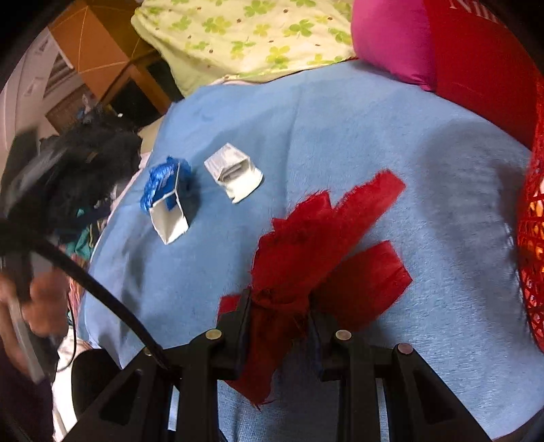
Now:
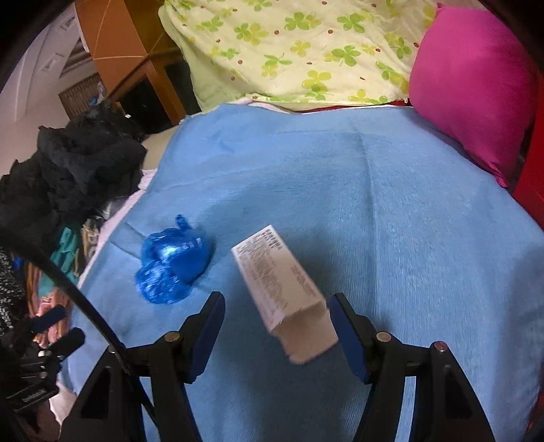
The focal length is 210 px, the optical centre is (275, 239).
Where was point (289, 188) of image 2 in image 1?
[247, 126]
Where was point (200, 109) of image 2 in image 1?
[183, 97]
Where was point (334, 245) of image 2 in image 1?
[268, 142]
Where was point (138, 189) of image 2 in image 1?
[138, 169]
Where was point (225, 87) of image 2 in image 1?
[203, 75]
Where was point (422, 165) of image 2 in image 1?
[347, 89]
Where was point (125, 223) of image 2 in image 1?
[131, 190]
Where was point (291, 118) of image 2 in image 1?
[259, 87]
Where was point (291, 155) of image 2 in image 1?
[252, 109]
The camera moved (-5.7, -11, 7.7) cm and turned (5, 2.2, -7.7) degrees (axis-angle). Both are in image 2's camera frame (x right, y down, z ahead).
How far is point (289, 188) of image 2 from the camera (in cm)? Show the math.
Match in image 1: (247, 126)
Lens distortion: too large to triangulate
Depth by eye ≈ 26.6 cm
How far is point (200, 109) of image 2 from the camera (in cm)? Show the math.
Match in image 1: (183, 97)
Lens distortion: too large to triangulate
Depth by eye ≈ 83.6 cm
